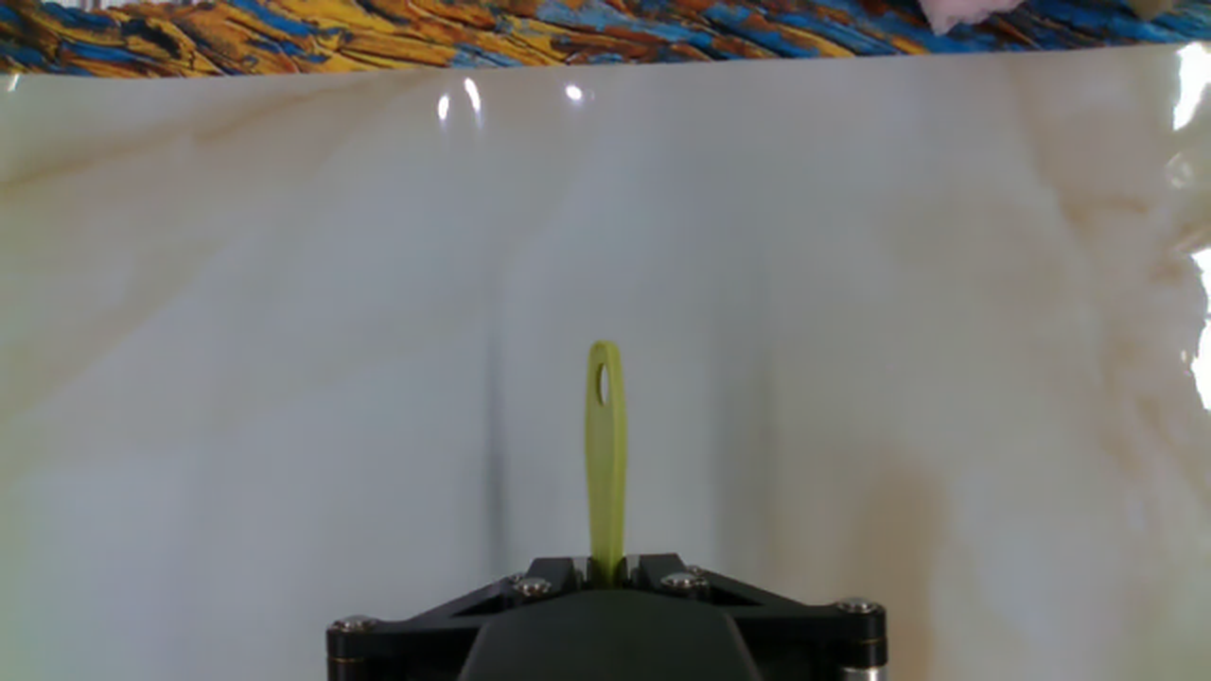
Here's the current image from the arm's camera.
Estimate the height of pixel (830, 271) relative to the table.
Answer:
It's 0.0 inches up.
